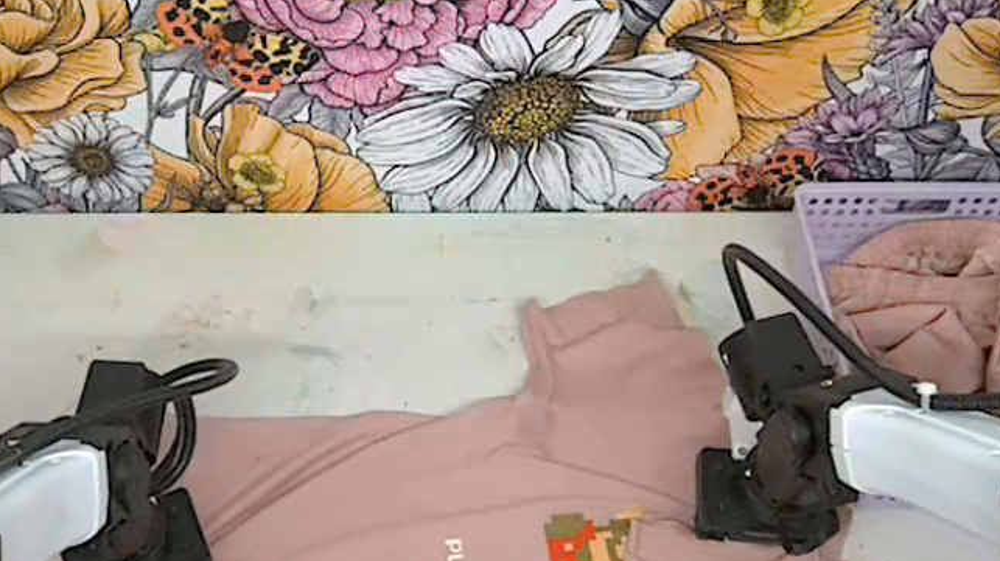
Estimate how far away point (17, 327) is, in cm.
114.7
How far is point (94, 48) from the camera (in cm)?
111.5
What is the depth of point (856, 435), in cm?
70.9
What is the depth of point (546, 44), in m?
1.117
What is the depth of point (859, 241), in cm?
118.8
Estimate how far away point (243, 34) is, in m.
1.098
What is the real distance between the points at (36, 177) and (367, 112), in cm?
36.3
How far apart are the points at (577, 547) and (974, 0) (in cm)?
61.8
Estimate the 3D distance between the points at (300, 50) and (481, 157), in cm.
22.0
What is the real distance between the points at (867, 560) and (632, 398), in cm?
23.9
